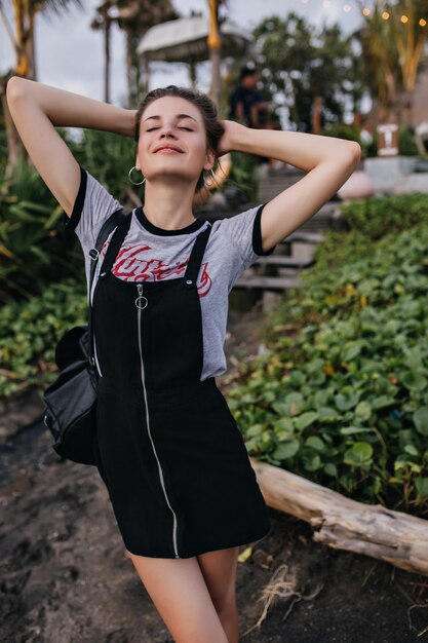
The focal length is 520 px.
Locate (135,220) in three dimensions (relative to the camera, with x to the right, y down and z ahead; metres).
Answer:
(-0.22, -0.29, 1.50)

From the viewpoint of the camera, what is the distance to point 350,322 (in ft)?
12.2

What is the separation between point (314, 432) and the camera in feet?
8.71

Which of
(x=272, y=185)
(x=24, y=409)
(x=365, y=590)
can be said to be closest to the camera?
(x=365, y=590)

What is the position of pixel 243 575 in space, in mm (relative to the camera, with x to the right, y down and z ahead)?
(140, 1192, 2459)

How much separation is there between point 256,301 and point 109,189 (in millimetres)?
2128

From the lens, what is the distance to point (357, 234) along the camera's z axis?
20.1ft

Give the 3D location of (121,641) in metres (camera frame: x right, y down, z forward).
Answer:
(-0.39, 1.34, 2.20)

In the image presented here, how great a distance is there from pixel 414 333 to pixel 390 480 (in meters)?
1.41

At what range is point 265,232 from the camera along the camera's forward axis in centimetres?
143

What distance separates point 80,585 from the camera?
8.31ft

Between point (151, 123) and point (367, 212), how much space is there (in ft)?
17.0

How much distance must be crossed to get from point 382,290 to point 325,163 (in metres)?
3.12

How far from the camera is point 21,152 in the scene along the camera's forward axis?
5945mm

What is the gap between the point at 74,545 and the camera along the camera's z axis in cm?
282

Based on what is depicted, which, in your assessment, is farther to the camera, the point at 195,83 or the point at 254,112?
the point at 254,112

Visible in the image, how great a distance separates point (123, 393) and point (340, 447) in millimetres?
1506

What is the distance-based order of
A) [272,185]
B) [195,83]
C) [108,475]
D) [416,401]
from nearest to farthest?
[108,475]
[416,401]
[195,83]
[272,185]

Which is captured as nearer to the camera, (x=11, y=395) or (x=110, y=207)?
(x=110, y=207)

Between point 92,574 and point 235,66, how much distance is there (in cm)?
1144

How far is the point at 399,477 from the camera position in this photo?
2.31m

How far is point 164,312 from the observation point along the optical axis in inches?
52.4

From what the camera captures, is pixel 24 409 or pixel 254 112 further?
pixel 254 112
